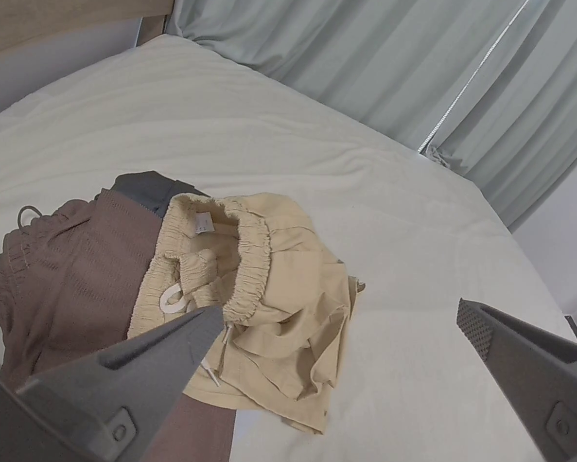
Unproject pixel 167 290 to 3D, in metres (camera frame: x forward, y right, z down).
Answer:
(0.255, -0.125, 0.063)

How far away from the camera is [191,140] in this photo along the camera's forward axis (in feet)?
1.64

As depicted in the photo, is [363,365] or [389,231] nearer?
[363,365]

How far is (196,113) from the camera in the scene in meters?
0.57

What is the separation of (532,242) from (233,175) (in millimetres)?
2378

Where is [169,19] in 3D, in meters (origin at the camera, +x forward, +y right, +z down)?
(0.787, -0.542, -0.830)

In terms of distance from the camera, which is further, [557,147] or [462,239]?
[557,147]

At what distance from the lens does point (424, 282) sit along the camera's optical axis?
20.48 inches

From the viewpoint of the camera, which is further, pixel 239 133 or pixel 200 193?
pixel 239 133

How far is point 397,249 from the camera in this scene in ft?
1.84

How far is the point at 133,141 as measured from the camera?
424mm

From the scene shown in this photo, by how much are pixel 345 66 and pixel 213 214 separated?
1013 mm

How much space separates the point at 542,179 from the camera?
4.246 ft

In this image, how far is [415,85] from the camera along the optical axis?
990 millimetres

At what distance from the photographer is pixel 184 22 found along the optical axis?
0.81 metres

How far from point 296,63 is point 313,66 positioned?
0.263 ft

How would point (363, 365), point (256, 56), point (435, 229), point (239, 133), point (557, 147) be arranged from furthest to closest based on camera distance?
point (557, 147) → point (256, 56) → point (435, 229) → point (239, 133) → point (363, 365)

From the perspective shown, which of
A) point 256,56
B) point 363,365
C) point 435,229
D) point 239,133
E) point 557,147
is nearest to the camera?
point 363,365

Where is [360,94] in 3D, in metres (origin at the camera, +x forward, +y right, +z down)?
(1.057, 0.335, -0.652)

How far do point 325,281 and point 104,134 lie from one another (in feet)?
1.51

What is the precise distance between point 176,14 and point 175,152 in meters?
0.82

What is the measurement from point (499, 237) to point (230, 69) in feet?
4.64

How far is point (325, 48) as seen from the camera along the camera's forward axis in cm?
89.9
